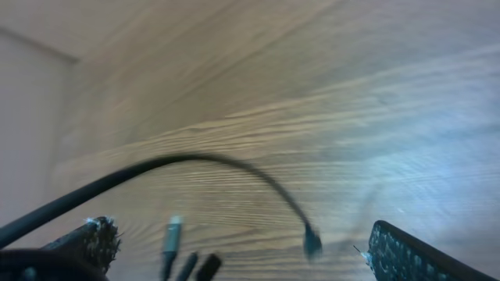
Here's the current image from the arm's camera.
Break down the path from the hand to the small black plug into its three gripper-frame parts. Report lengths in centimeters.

7.0 centimeters right; 14.9 centimeters down; 12.7 centimeters forward

